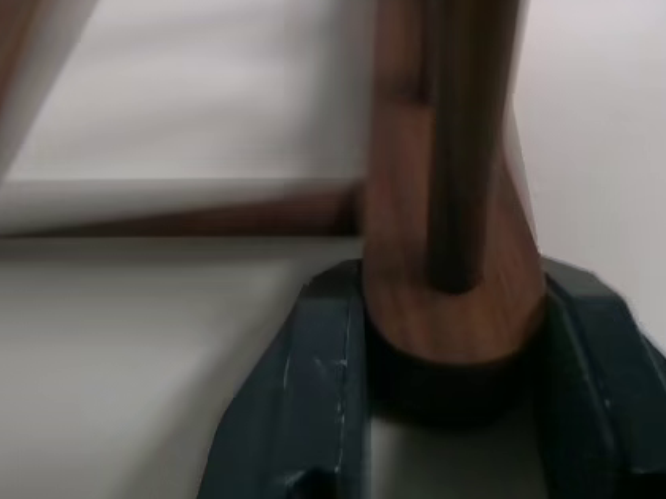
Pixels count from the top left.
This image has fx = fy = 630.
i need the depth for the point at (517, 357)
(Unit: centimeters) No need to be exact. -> 7 centimetres.
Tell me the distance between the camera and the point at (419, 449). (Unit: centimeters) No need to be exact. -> 8 centimetres.
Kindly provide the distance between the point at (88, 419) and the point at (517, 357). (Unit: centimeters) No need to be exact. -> 6 centimetres.
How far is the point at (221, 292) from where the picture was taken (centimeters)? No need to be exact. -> 10 centimetres.
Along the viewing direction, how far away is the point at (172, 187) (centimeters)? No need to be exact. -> 11 centimetres.
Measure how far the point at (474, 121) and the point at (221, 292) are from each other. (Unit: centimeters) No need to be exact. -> 6 centimetres.
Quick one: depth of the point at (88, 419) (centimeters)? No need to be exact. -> 9 centimetres.
